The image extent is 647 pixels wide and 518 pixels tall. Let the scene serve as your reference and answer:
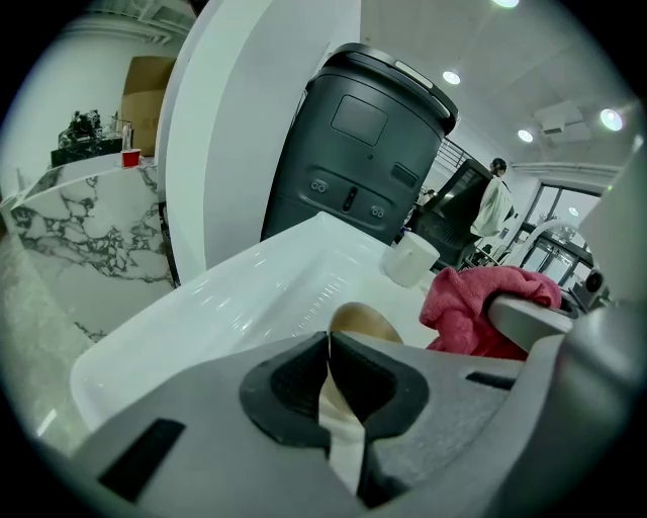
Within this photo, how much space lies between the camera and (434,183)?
4023 mm

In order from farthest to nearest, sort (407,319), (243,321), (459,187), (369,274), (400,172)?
1. (459,187)
2. (400,172)
3. (369,274)
4. (407,319)
5. (243,321)

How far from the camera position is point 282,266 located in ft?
0.672

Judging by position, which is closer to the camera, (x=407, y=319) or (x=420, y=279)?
(x=407, y=319)

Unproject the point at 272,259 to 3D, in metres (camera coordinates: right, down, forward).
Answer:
(-0.071, 0.003, 0.200)

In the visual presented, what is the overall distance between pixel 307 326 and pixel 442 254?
1.014 m

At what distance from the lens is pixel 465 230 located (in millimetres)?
717

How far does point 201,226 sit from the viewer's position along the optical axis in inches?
11.52

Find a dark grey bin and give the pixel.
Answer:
[355,153]

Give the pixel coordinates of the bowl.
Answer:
(362, 326)

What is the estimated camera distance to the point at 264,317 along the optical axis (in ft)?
0.485

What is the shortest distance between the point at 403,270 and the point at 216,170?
0.434 metres

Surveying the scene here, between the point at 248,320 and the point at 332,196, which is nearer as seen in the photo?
the point at 248,320

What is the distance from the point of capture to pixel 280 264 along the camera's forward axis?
0.205 m

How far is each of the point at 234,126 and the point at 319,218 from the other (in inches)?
11.05

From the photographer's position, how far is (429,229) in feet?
2.552

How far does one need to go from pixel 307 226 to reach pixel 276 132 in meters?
0.288

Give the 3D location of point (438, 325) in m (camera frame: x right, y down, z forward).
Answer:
(0.095, 0.057, 0.104)

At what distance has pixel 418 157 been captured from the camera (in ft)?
1.435
